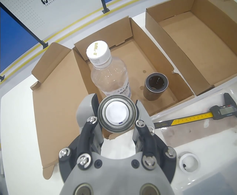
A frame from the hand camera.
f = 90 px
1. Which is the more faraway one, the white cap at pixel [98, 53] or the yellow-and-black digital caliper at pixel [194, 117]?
the yellow-and-black digital caliper
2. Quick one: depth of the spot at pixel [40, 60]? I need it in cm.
29.1 centimetres
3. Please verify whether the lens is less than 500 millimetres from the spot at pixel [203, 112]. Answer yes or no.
yes
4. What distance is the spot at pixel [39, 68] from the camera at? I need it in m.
0.309 metres
